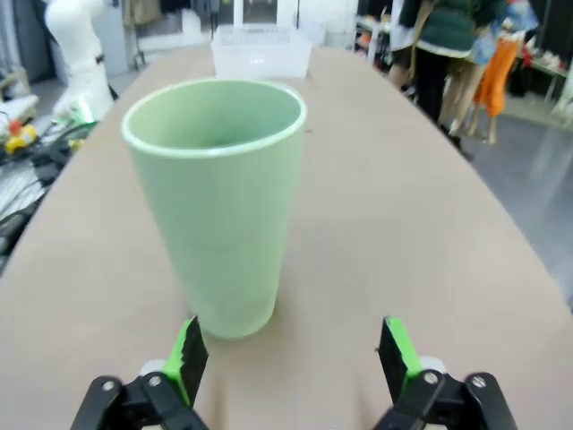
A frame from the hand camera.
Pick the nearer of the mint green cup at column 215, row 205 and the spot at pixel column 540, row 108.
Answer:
The mint green cup at column 215, row 205.
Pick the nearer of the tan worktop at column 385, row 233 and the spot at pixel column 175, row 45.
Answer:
The tan worktop at column 385, row 233.
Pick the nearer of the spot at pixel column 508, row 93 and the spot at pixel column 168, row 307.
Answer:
The spot at pixel column 168, row 307.
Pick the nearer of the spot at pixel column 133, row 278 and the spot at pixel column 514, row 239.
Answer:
The spot at pixel column 133, row 278.
